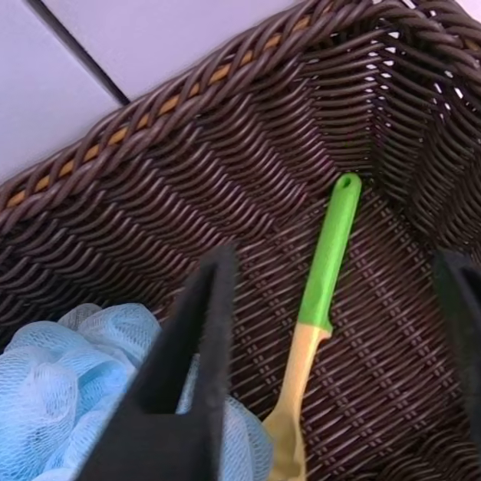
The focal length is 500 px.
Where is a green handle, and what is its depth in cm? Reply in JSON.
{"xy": [340, 212], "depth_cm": 24.0}
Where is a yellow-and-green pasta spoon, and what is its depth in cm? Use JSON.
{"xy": [314, 328], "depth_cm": 22.9}
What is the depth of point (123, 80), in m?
0.16
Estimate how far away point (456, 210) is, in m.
0.20
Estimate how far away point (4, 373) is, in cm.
15.2
